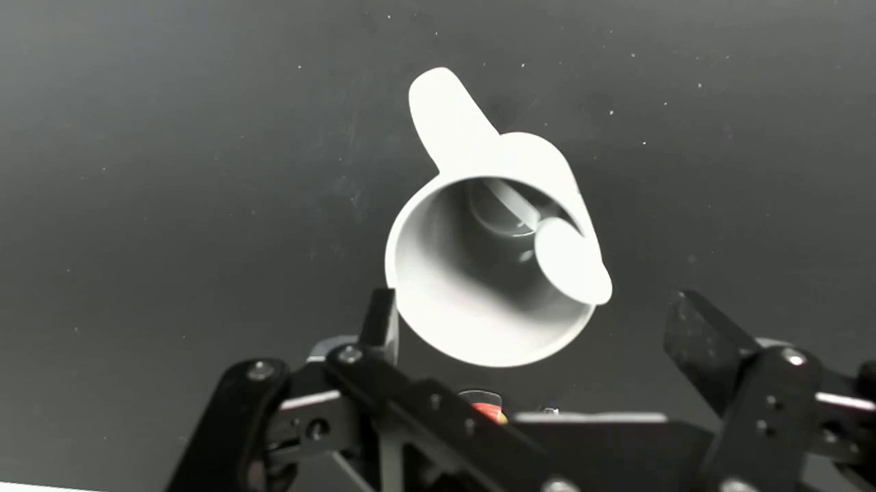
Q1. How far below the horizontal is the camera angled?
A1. Approximately 64°

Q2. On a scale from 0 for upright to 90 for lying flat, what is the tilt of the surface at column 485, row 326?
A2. Approximately 2°

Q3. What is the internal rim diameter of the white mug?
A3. Approximately 0.08 m

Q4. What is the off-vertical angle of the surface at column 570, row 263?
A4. Approximately 34°

